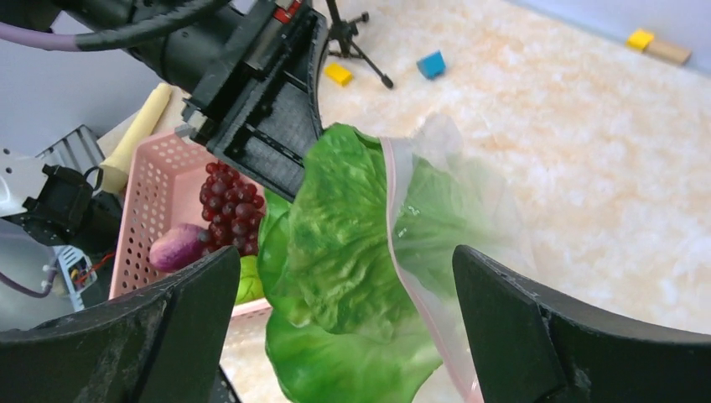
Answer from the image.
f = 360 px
Operator: For point (58,182) and point (421,97), whose distance to the camera is larger?
Robot: point (421,97)
Operator: For point (546,252) and point (274,161), whose distance to the camera is larger?
Robot: point (546,252)
Operator: For point (256,54) and point (682,290), whose distance to the camera is larger?
Robot: point (682,290)
Operator: Please tell me the depth of point (531,267) as seen from the camera. I need it in cm.
Robot: about 40.6 cm
Operator: Calculate the distance from point (421,97) to point (682,290). I need it in cm.
Robot: about 39.4 cm
